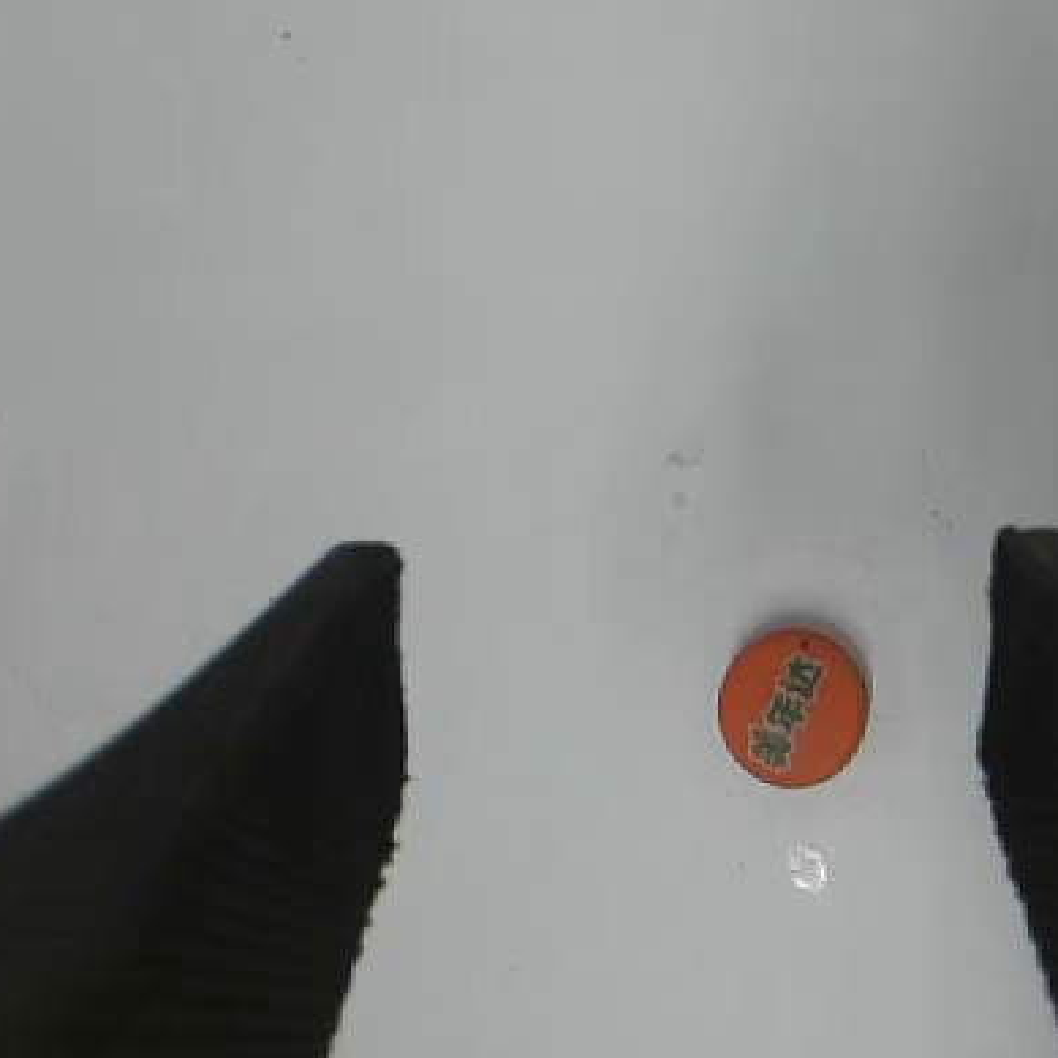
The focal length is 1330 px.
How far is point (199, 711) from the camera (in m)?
0.088
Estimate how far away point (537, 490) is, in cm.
28.4
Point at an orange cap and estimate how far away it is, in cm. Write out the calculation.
Location: (792, 705)
Edges: (740, 762), (848, 654)
Apparent size = √((848 − 740)² + (762 − 654)²) = 153 px
Actual size ≈ 3.0 cm
Depth = focal length × actual size / apparent size = 1330 × 3.0 / 153 = 26.1 cm
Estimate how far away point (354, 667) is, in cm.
10.4
